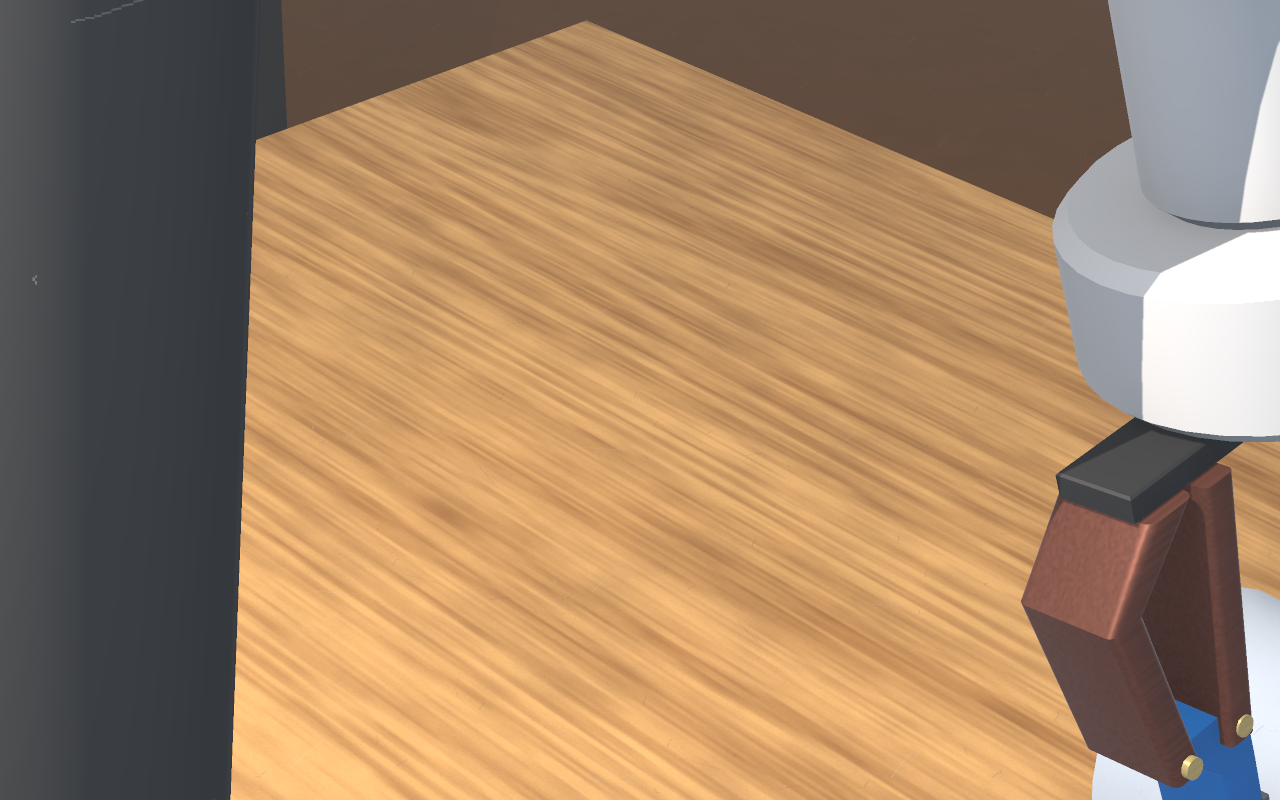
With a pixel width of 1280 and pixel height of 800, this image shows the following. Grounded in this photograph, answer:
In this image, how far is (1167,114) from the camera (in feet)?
1.33

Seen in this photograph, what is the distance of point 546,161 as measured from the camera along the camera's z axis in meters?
1.24

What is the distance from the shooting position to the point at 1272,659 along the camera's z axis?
0.50 meters

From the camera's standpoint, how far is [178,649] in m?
0.36

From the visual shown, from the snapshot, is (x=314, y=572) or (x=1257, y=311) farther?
(x=314, y=572)

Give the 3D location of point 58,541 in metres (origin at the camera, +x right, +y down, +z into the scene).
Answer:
(-0.085, 0.021, 0.336)

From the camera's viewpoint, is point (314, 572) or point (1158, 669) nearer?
point (1158, 669)

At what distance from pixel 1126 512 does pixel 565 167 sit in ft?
2.77

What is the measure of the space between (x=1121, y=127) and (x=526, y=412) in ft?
7.90

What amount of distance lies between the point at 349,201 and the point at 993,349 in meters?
0.34

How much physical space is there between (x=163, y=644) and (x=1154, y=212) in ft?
0.65

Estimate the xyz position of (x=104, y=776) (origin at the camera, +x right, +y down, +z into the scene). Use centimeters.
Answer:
(-8.4, 5.9, 36.1)

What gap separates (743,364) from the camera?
3.505 ft

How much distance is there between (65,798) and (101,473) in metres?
0.06

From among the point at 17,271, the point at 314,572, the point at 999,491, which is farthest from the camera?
the point at 999,491

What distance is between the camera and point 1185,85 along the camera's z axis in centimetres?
39.9

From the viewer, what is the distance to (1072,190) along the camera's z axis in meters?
0.44

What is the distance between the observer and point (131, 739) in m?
0.36

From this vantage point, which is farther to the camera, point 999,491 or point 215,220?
point 999,491

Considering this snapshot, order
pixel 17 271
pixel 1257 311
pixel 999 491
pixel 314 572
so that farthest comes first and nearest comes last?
pixel 999 491
pixel 314 572
pixel 1257 311
pixel 17 271

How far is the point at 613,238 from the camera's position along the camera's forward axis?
3.832 feet

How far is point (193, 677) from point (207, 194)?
86 millimetres

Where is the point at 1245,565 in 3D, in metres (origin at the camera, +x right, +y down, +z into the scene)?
(0.250, 0.068, 0.949)
